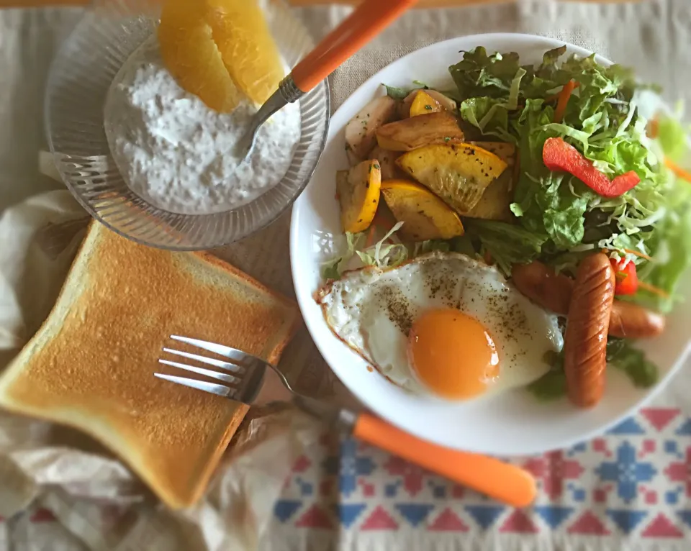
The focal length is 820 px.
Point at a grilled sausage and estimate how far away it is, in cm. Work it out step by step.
Location: (588, 330)
Opposite edges: (581, 406), (598, 252)
Apparent size = sqrt((598 - 581)^2 + (406 - 252)^2) = 155 px
Real size: about 7.4 cm
Distance from the camera = focal length * real size / apparent size = 820 * 7.4 / 155 = 39.1 cm
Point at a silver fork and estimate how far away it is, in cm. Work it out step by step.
Location: (358, 424)
Opposite edges: (163, 349), (534, 493)
Apparent size = sqrt((534 - 163)^2 + (493 - 349)^2) = 398 px
Real size: about 20.5 cm
Distance from the camera = focal length * real size / apparent size = 820 * 20.5 / 398 = 42.2 cm
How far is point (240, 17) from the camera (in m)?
0.380
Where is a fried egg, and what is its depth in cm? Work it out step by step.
Location: (443, 325)
Opposite edges: (317, 299), (559, 349)
Apparent size = sqrt((559 - 317)^2 + (349 - 299)^2) = 247 px
Real size: about 12.8 cm
Distance from the camera = focal length * real size / apparent size = 820 * 12.8 / 247 = 42.5 cm
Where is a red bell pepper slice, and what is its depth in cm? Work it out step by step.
Location: (585, 169)
Opposite edges: (542, 148), (628, 190)
Apparent size = sqrt((628 - 542)^2 + (190 - 148)^2) = 96 px
Real size: about 4.7 cm
Distance from the camera = focal length * real size / apparent size = 820 * 4.7 / 96 = 40.1 cm
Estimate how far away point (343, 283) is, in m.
0.425
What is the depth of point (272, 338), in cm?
44.4
